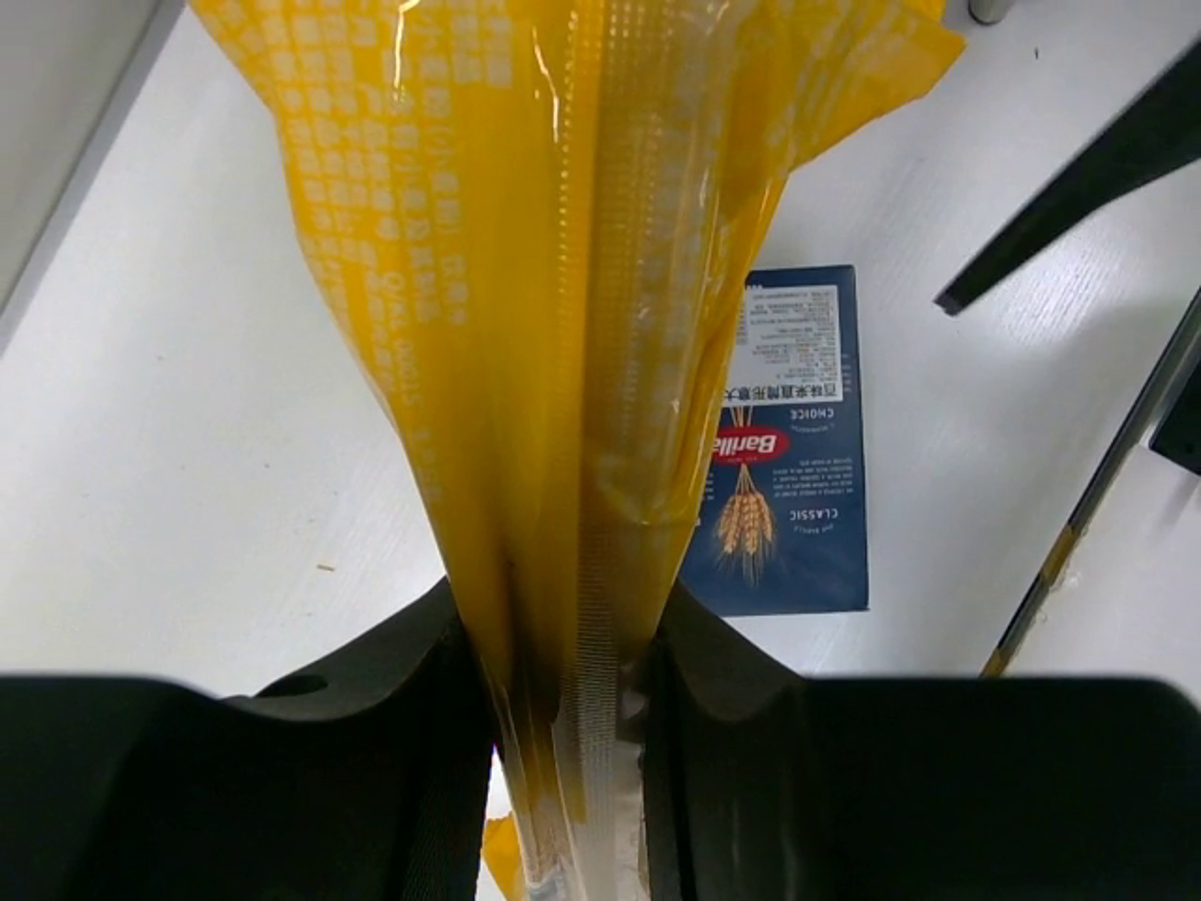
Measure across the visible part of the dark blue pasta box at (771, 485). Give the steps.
Physical span ≈ 19.4 cm
Edge pixels: (764, 271), (776, 612)
Span in pixels = √((776 − 764)² + (612 − 271)²) = 341 px
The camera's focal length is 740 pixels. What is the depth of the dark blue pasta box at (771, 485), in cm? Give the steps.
Distance from the camera = focal length × physical span / span in pixels = 740 × 19.4 / 341 = 42.1 cm
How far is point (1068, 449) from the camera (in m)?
0.48
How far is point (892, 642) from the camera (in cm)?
48.8
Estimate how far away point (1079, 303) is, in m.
0.48
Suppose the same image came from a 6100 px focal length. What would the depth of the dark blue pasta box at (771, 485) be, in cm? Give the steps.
Distance from the camera = focal length × physical span / span in pixels = 6100 × 19.4 / 341 = 347.0 cm
